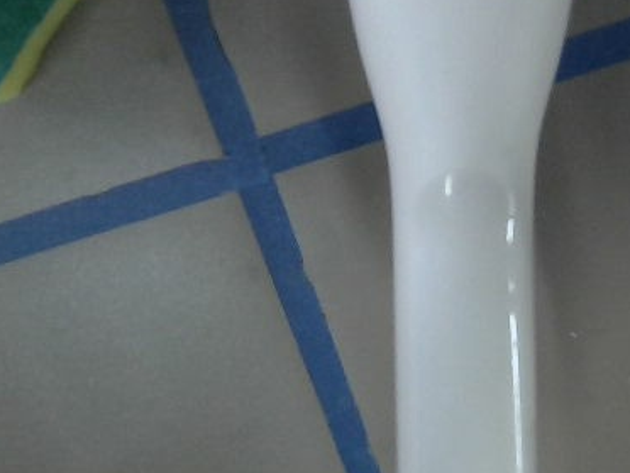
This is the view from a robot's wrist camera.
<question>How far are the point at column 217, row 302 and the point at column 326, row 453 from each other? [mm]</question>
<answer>56mm</answer>
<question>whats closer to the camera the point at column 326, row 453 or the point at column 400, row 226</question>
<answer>The point at column 400, row 226</answer>
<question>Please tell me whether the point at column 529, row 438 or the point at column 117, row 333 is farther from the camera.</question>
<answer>The point at column 117, row 333</answer>
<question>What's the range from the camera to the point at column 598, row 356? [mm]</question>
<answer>220mm</answer>
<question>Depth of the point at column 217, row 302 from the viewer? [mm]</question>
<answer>215mm</answer>
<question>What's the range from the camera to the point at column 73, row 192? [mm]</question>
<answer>207mm</answer>
